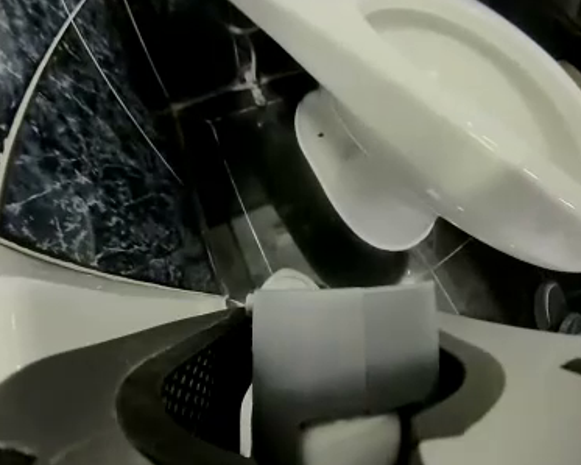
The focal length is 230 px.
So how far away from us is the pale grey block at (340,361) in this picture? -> 8.0 cm.
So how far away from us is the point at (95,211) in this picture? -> 15.0 cm.
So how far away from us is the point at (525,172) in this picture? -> 10.5 cm.
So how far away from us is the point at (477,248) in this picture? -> 48.6 cm.
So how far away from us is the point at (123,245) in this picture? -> 17.7 cm.
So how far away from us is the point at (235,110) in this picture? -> 60.7 cm.
